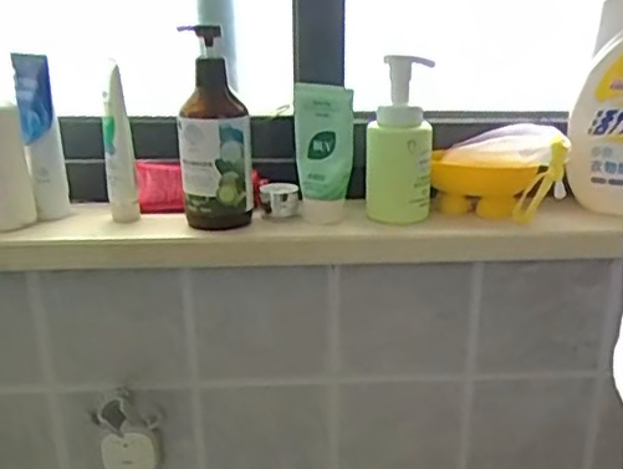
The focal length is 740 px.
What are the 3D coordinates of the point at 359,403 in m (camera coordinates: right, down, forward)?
(0.053, 0.185, 0.795)

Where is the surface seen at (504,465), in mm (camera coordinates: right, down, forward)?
(221, 266, 821)

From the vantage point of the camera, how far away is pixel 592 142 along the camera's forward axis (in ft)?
2.423

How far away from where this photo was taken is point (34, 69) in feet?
2.326

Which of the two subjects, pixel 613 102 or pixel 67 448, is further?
pixel 67 448

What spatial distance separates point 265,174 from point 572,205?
12.72 inches

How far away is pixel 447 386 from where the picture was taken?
0.791m

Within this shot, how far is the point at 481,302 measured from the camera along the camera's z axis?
751 mm

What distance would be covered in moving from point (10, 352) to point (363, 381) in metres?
0.366

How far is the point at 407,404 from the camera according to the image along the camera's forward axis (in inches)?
31.43

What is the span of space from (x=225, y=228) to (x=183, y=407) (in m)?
0.217

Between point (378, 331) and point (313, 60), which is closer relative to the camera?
point (378, 331)

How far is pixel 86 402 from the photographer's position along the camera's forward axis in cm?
79.0

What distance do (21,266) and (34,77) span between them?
17.6 centimetres

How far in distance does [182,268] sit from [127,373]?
15.1 cm

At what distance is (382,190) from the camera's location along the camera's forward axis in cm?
71.3

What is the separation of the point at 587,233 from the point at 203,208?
37.3 cm

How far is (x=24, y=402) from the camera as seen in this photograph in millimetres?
785

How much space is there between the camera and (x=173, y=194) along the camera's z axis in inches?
30.49

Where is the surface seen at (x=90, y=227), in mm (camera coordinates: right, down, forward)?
(-211, -6, 723)

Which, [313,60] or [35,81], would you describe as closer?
[35,81]
